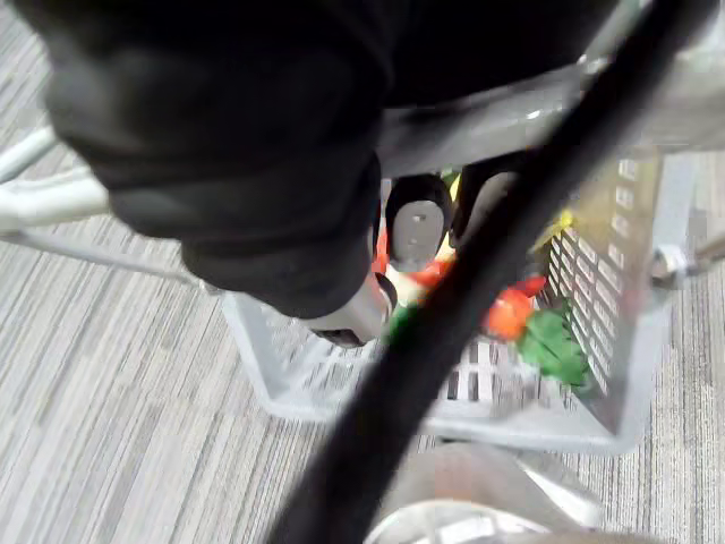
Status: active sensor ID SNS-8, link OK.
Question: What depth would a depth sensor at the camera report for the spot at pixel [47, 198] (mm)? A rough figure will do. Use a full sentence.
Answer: The image puts the spot at pixel [47, 198] at a depth of 117 millimetres.

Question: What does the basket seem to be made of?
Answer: It seems to be made of plastic.

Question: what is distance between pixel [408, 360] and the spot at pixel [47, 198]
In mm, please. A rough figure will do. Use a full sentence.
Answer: In the real scene, pixel [408, 360] and the spot at pixel [47, 198] are separated by 135 millimetres, point to point.

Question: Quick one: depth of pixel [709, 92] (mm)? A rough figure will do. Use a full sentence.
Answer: The distance from the camera to pixel [709, 92] is 70 millimetres.

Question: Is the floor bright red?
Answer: No, the floor is grey and streaked.

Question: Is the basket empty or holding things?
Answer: Holding things

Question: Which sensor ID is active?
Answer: SNS-8

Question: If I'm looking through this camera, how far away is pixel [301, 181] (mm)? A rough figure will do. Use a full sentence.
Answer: Pixel [301, 181] lies at roughly 57 millimetres from the camera.

